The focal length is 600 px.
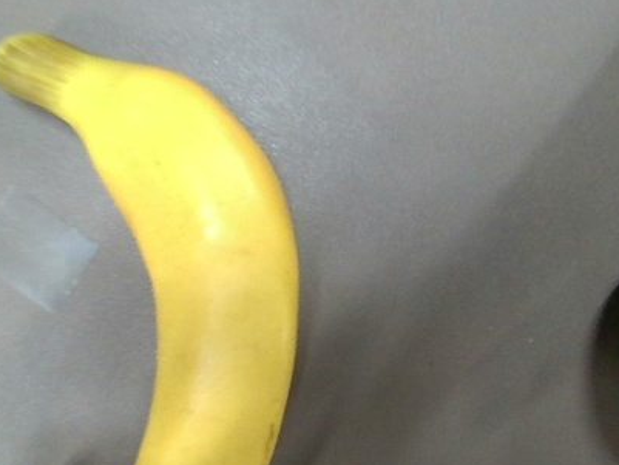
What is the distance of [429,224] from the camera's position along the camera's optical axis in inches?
6.71

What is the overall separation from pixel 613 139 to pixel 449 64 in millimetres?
51

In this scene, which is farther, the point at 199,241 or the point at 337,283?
the point at 337,283

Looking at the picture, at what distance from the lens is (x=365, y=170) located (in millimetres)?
168

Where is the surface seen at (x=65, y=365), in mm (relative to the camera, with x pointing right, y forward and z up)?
(-68, 160, -37)

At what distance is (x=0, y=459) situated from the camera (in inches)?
6.21

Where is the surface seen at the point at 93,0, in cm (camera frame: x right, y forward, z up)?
(-5.8, 16.1, 6.2)

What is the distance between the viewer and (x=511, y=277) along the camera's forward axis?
17.3 centimetres

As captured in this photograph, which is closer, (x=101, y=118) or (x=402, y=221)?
(x=101, y=118)

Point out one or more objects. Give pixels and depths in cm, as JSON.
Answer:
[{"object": "banana", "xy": [201, 356], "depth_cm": 13.1}]

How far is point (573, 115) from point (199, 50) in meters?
0.10

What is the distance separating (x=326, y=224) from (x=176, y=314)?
0.05 m

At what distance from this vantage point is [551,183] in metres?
0.17

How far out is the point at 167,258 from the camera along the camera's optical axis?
0.442 feet

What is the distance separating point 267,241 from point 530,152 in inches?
3.27

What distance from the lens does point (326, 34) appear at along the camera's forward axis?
16.7cm

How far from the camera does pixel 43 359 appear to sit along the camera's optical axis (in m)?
0.16
